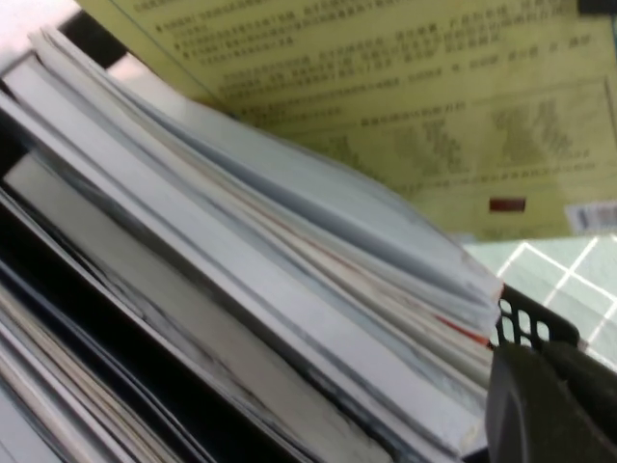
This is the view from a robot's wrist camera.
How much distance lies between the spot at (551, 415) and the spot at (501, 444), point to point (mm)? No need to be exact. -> 24 millimetres
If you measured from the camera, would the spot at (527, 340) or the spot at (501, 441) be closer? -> the spot at (501, 441)
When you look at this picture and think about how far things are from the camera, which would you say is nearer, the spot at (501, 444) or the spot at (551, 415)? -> the spot at (551, 415)
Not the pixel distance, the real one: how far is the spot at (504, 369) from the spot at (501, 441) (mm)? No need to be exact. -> 13 millimetres
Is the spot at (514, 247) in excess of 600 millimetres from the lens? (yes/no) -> no
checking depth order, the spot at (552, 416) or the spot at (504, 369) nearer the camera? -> the spot at (552, 416)
